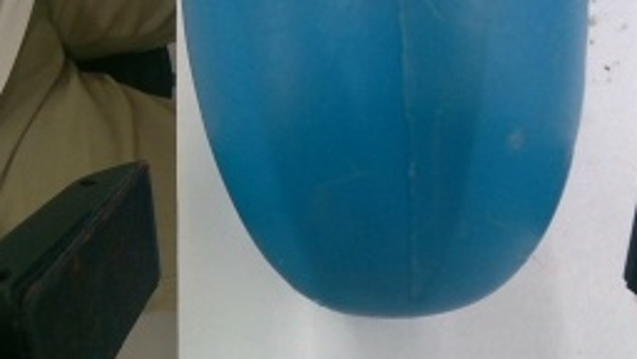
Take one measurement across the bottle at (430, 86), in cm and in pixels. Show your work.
Physical size ~ 4.6 cm
Endpoints: (195, 86), (581, 86)
Size in the image = 581 - 195 = 386 px
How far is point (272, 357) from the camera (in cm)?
21.0
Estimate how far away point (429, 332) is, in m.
0.21
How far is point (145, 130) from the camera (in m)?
0.37
